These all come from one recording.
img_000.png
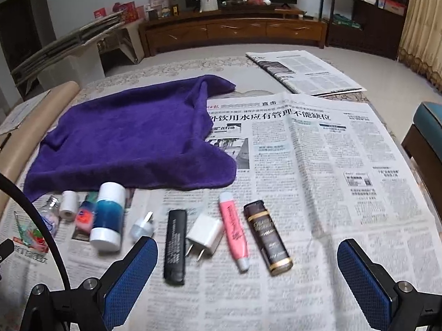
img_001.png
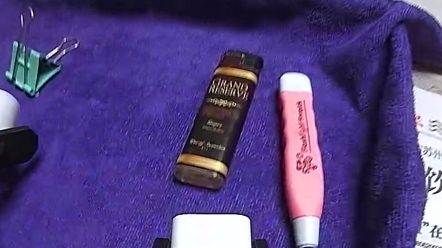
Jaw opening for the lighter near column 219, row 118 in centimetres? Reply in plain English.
Something like 2.2 centimeters.
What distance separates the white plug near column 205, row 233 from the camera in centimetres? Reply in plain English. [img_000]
Maybe 19.2 centimeters.
